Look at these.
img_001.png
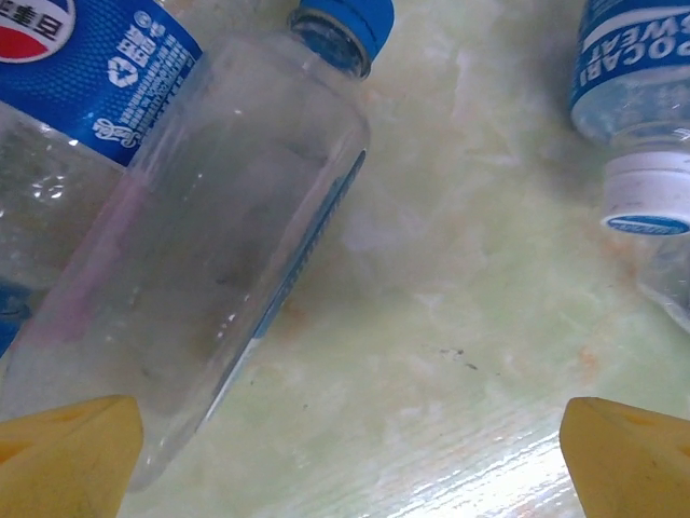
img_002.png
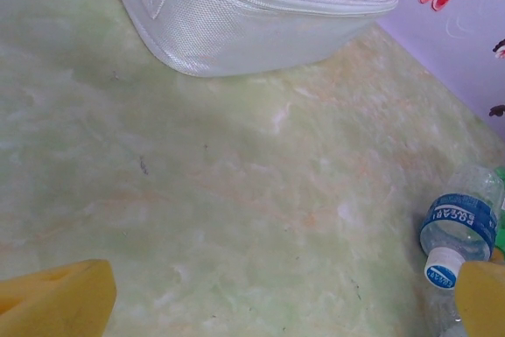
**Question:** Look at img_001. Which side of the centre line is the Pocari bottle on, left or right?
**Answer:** left

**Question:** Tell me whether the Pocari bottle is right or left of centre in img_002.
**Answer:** right

